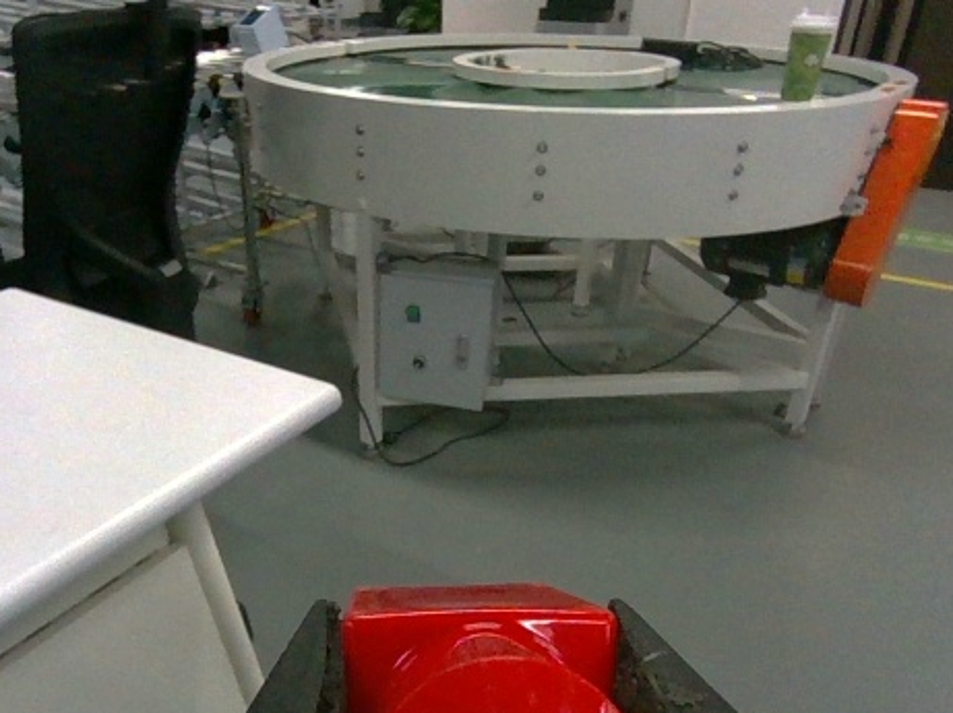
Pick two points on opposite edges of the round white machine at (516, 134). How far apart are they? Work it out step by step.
Actual span: about 136.7 cm
Edges: (255, 127), (879, 145)
Span in the image = sqrt((879 - 255)^2 + (145 - 127)^2) = 624 px
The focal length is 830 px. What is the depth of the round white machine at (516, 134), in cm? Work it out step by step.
Distance from the camera = focal length * actual span / span in the image = 830 * 136.7 / 624 = 181.8 cm
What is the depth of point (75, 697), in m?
0.720
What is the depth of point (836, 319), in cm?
203.8
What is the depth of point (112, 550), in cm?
56.8
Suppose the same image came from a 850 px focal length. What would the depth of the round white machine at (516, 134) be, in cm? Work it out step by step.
Distance from the camera = focal length * actual span / span in the image = 850 * 136.7 / 624 = 186.2 cm
